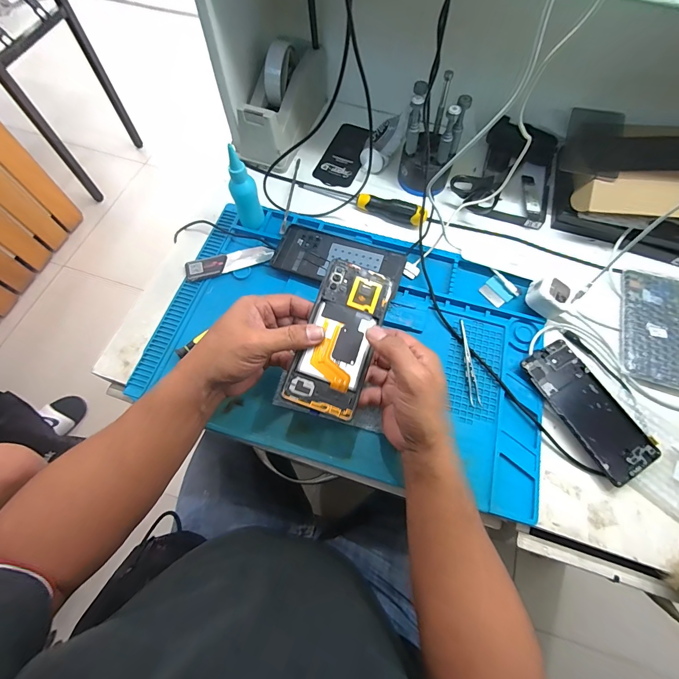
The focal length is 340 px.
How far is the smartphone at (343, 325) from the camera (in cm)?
35.1
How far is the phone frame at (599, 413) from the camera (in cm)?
40.1
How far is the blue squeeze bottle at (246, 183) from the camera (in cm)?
44.7
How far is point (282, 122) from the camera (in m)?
0.499
